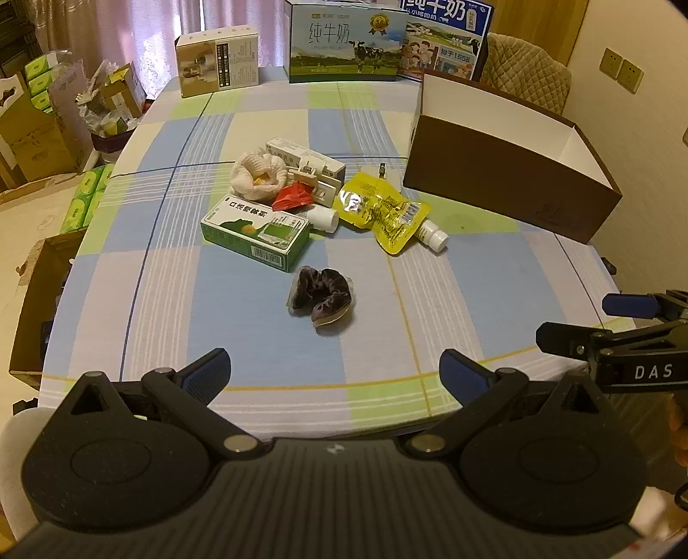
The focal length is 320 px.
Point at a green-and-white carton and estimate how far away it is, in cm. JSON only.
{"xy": [247, 228], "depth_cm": 33.7}
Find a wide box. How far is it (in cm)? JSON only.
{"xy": [486, 148], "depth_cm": 36.2}
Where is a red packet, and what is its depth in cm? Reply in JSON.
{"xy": [295, 195], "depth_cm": 36.0}
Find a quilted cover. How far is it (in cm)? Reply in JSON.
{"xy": [519, 69], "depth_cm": 71.2}
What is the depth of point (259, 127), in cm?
52.3
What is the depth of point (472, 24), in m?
0.54
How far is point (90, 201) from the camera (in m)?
0.63
